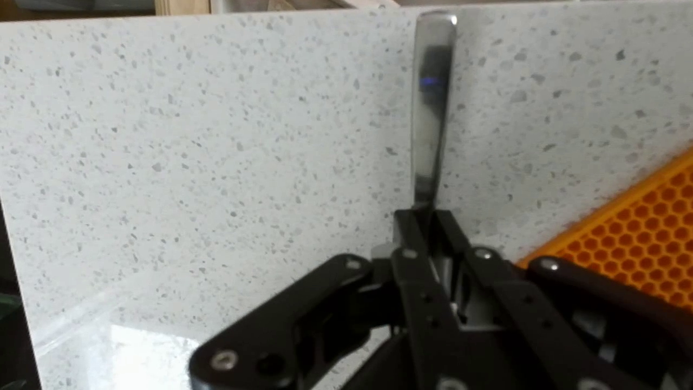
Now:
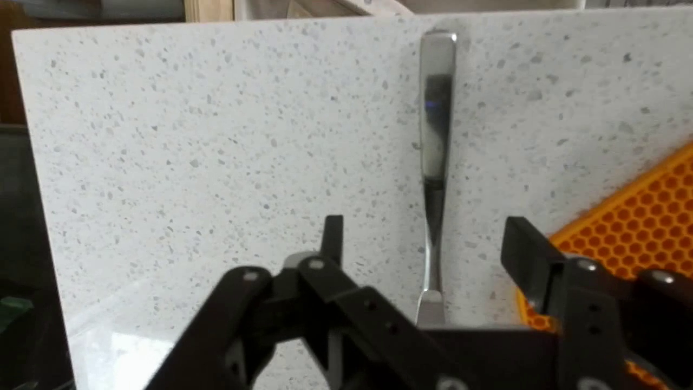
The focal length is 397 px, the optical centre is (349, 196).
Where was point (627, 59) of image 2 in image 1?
[620, 57]
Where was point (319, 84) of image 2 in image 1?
[286, 83]
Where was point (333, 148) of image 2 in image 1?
[302, 153]
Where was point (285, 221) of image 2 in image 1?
[254, 230]
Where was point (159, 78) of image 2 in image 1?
[117, 76]
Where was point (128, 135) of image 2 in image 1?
[87, 136]
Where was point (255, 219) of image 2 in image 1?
[222, 227]
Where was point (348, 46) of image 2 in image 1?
[317, 41]
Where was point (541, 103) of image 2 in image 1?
[525, 105]
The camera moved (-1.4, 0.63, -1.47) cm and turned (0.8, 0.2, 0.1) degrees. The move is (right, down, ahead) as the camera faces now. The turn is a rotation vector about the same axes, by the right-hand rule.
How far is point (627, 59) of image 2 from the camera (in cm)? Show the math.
Same point in image 1: (620, 57)
Lens distortion: small
Without the rotation = (620, 57) rotated by (-0.8, -0.2, -0.1) degrees = (616, 63)
Disparity in x = 616 - 627 = -11 px
Pixels from centre = 616 - 349 = 267 px
Depth = (focal length * move right - pixels from centre * move ahead) / disparity = (397 * (-1.4) - 267 * (-1.47)) / (-11) = (-555.8 - (-392.49)) / (-11) = -163.31 / (-11) = 14.8 cm
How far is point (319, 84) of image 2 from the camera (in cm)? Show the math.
Same point in image 1: (286, 83)
Lens distortion: small
Without the rotation = (286, 83) rotated by (-0.8, -0.2, -0.1) degrees = (285, 89)
Disparity in x = 285 - 319 = -34 px
Pixels from centre = 285 - 349 = -64 px
Depth = (focal length * move right - pixels from centre * move ahead) / disparity = (397 * (-1.4) - (-64) * (-1.47)) / (-34) = (-555.8 - 94.08) / (-34) = -649.88 / (-34) = 19.1 cm
